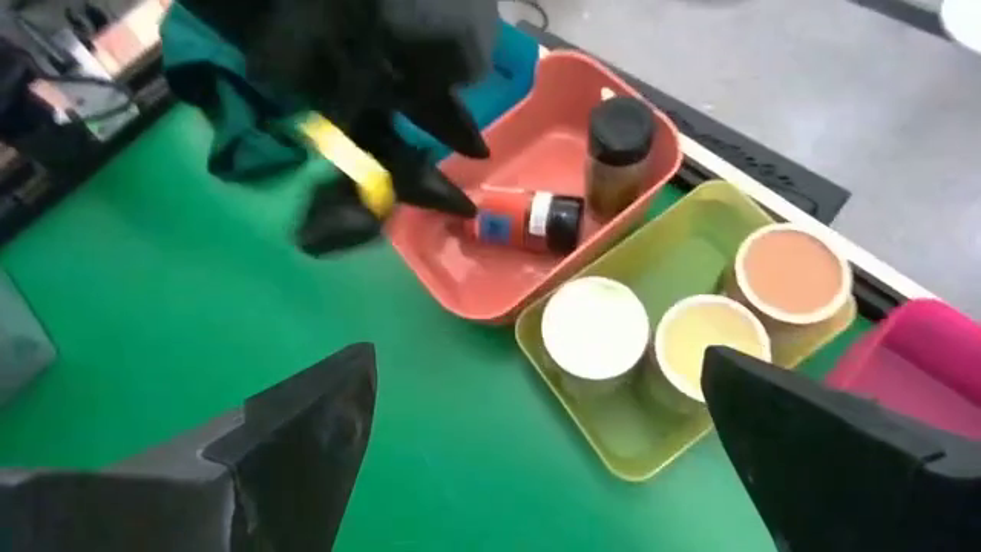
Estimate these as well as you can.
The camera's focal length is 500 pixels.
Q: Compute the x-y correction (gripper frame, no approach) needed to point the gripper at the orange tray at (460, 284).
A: 4.3 centimetres to the left, 9.6 centimetres down.
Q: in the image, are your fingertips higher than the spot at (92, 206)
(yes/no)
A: No.
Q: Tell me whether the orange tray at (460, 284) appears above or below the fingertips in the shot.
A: Above.
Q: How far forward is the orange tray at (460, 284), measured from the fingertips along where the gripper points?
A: 29.1 centimetres.
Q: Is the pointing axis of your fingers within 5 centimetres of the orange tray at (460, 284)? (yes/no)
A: No
